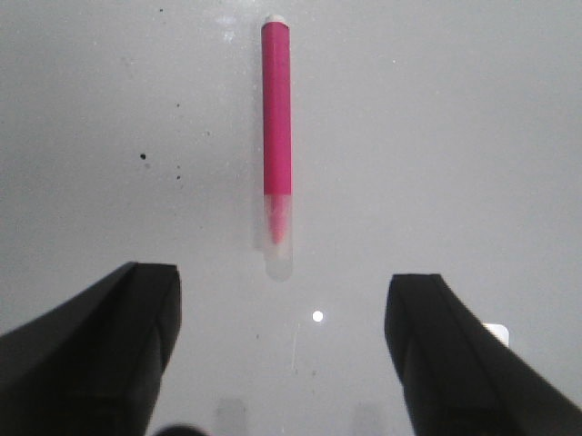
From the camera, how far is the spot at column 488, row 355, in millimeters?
The spot at column 488, row 355 sits about 81 mm away.

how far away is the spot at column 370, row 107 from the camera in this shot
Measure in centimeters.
I'd estimate 26 cm.

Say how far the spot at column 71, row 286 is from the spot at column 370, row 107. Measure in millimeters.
196 mm

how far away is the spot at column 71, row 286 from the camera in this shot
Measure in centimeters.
Roughly 25 cm.

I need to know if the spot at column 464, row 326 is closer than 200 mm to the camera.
yes

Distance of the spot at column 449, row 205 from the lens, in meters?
Maybe 0.26 m.

